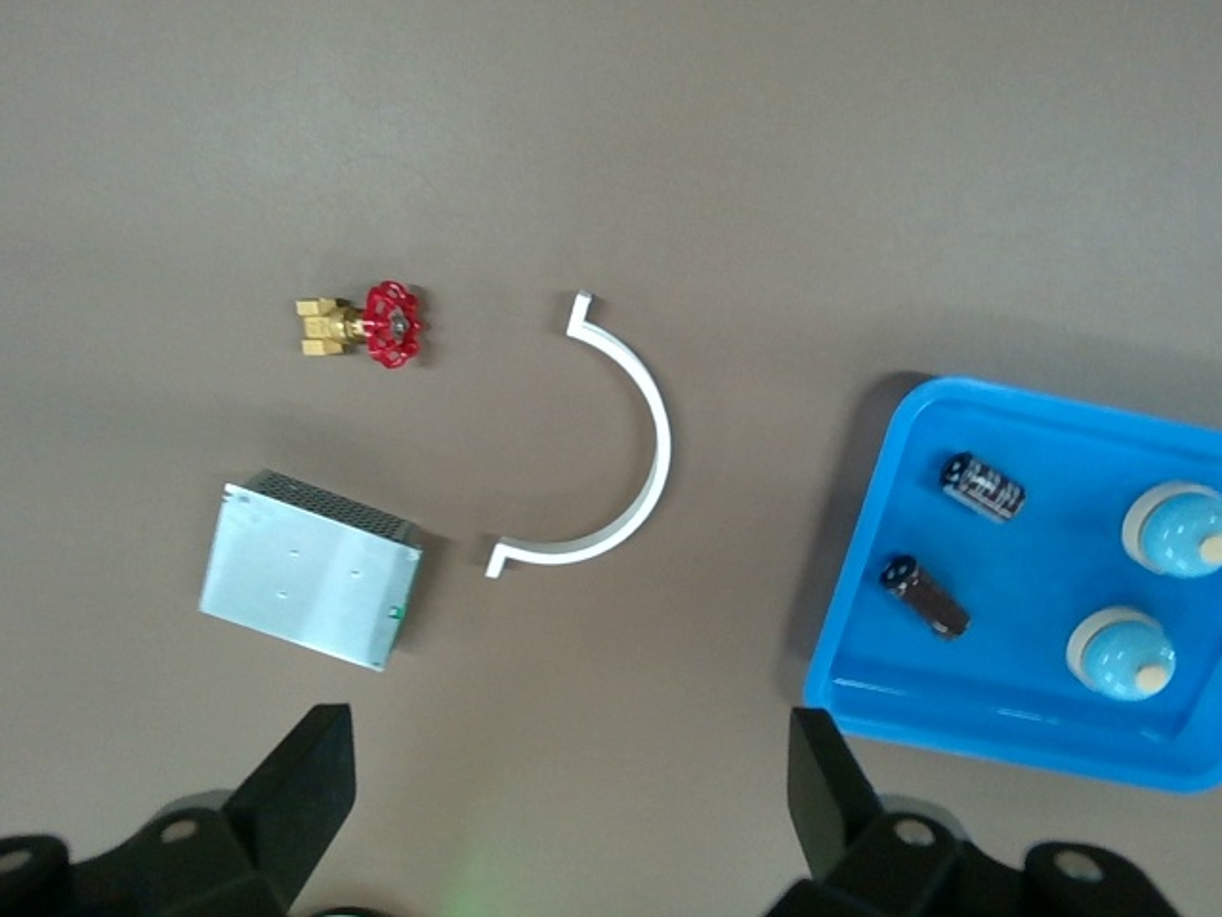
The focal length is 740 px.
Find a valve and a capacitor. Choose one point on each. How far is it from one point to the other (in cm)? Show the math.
Valve: pixel (388, 325), depth: about 43.6 cm
Capacitor: pixel (905, 577), depth: about 49.7 cm
Difference across the image: about 36.5 cm
Depth difference = 49.7 - 43.6 = 6.1 cm
Distance = sqrt(difference across the image^2 + depth difference^2) = sqrt(36.5^2 + 6.1^2) = 37.0 cm
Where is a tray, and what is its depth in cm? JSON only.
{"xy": [995, 692], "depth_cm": 55.3}
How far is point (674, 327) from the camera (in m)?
0.48
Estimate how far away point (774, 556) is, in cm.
52.4
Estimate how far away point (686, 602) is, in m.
0.54
